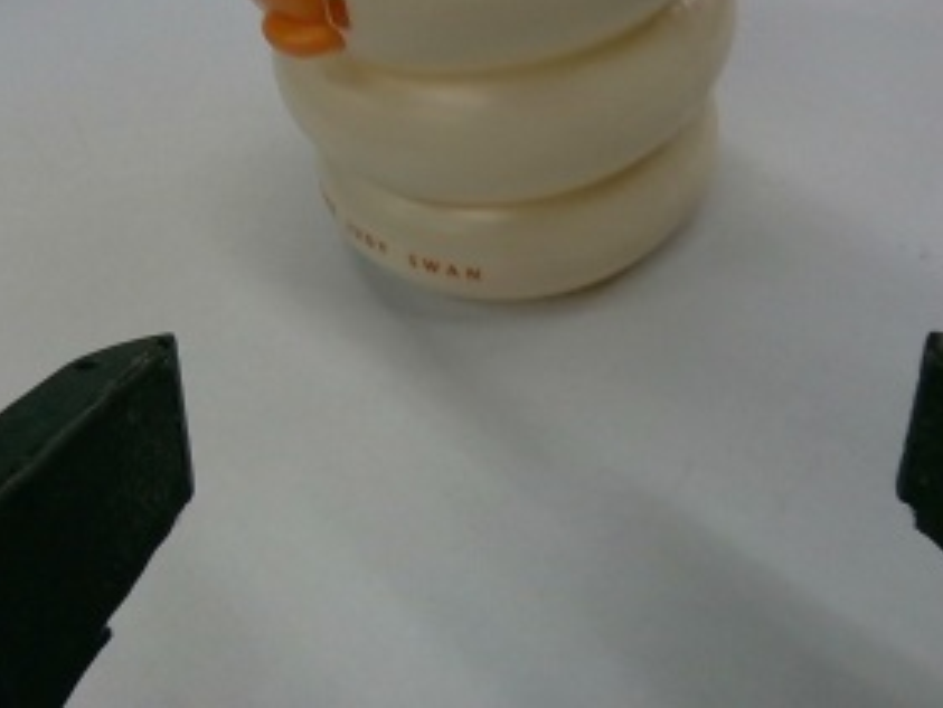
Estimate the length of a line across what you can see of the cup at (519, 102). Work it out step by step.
Physical size: about 8.9 cm
Endpoints: (286, 102), (713, 102)
Size in the image = 713 - 286 = 427 px
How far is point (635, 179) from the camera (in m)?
0.156
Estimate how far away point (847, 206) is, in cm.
18.5
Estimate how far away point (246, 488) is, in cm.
15.9
